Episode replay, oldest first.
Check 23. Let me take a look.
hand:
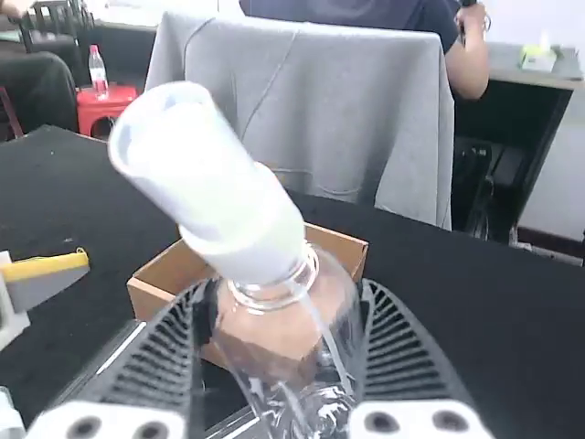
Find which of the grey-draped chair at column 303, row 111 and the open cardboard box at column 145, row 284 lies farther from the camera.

The grey-draped chair

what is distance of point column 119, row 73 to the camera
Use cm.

149.3 centimetres

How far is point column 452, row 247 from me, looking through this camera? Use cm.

44.0 centimetres

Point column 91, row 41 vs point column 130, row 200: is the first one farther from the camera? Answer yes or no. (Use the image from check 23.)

Yes

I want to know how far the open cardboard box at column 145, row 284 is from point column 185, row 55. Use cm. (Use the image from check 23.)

44.7 centimetres

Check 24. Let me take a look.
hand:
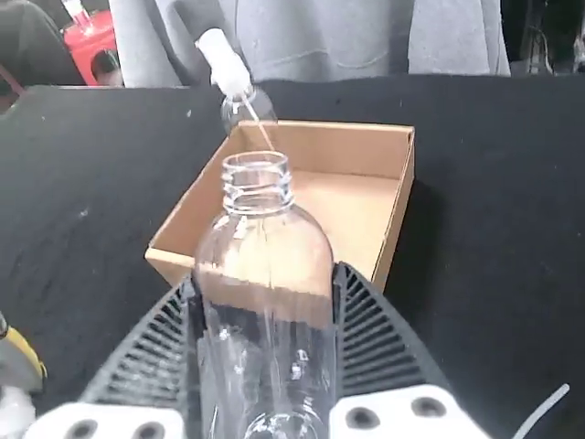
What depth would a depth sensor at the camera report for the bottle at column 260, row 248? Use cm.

11.1 centimetres

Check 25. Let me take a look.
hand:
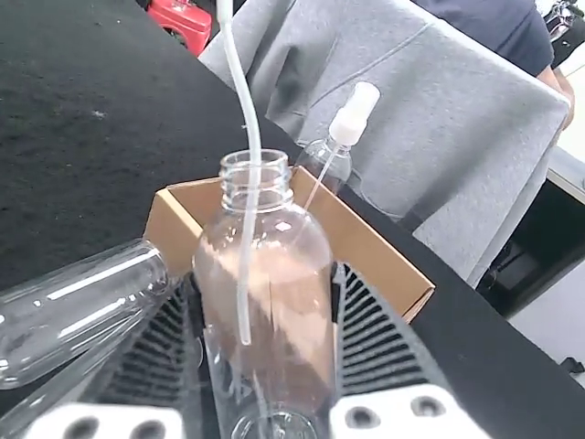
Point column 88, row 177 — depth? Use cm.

30.9 centimetres

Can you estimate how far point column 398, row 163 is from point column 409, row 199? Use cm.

5.7 centimetres

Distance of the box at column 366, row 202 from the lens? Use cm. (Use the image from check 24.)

32.6 centimetres

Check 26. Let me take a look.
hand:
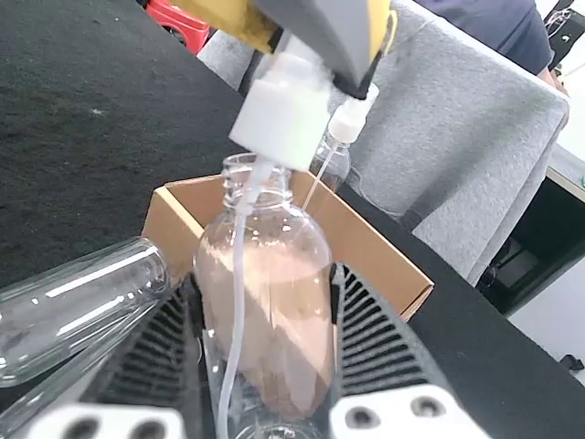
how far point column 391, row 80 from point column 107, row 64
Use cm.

35.4 centimetres

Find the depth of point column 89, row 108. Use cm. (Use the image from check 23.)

126.8 centimetres

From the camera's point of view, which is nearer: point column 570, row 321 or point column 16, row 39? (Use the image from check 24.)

Point column 570, row 321

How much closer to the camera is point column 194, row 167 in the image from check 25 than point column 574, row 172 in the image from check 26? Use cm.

58.3 centimetres

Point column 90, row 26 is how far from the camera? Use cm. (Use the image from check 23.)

142.7 centimetres

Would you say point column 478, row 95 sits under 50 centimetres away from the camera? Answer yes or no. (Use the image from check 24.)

Yes

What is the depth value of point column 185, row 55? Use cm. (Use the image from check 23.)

65.0 centimetres

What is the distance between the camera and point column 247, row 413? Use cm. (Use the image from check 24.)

12.1 centimetres

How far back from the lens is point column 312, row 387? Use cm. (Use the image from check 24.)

12.2 centimetres

